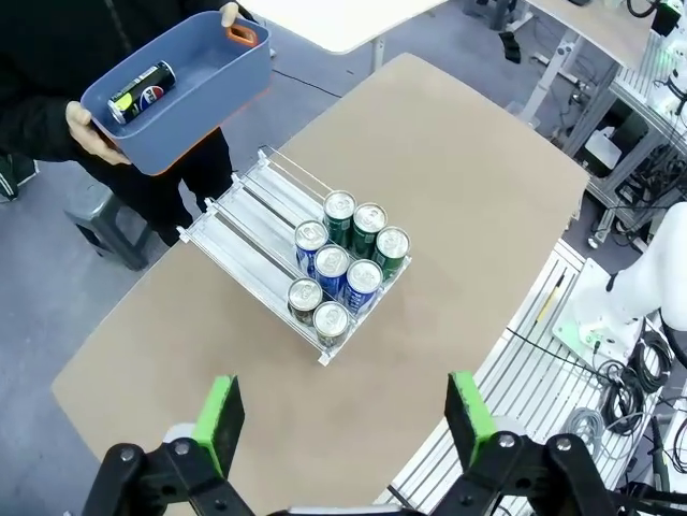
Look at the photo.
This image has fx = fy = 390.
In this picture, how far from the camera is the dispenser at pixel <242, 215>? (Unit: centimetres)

About 73.8 cm

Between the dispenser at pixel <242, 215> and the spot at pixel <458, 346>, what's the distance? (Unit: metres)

About 0.481 m

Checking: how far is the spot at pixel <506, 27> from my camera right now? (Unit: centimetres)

About 238.4 cm

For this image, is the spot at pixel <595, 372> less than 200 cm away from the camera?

Yep

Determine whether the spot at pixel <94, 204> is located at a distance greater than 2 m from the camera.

Nope

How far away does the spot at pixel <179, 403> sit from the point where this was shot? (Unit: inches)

About 24.0 in

